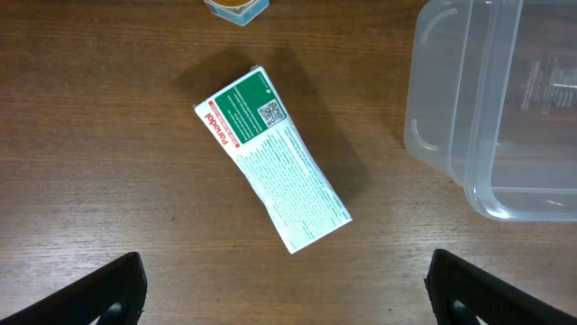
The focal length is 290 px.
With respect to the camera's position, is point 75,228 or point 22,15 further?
point 75,228

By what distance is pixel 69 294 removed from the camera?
0.218ft

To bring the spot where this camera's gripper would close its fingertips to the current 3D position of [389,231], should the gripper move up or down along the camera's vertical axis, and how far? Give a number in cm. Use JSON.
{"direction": "down", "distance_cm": 2.2}

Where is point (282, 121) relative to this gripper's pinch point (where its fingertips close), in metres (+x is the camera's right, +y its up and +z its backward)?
(-0.003, 0.061, -0.092)

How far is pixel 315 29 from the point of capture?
0.205 metres

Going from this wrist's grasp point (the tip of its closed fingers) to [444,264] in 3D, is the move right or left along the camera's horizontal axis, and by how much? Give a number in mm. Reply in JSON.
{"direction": "right", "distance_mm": 47}

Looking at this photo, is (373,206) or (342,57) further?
(373,206)

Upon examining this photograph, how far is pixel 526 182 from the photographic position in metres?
0.240

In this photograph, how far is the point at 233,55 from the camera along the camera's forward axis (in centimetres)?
20.5

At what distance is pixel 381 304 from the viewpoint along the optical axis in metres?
0.257

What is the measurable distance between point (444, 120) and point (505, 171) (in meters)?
0.071

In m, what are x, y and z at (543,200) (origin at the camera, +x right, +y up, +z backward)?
(0.139, -0.020, -0.159)

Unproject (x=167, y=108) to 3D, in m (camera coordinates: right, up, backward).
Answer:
(-0.088, 0.039, -0.210)

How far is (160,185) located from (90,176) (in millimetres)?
51

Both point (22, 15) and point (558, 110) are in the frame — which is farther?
point (558, 110)

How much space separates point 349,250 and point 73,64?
24.8 centimetres

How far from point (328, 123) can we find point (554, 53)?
17.7cm

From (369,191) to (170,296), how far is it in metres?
0.185

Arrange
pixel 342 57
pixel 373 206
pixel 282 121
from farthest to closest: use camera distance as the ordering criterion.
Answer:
pixel 373 206
pixel 342 57
pixel 282 121

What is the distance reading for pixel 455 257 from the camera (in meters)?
0.085

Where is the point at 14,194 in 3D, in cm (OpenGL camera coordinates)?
(-20.6, -2.3, -21.7)

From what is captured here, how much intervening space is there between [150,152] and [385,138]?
177 mm

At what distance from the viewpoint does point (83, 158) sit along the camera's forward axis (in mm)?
214

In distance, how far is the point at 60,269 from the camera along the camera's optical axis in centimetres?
23.2

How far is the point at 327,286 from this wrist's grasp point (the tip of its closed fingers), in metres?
0.174

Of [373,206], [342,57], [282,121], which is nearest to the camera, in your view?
[282,121]

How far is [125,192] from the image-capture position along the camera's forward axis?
221mm
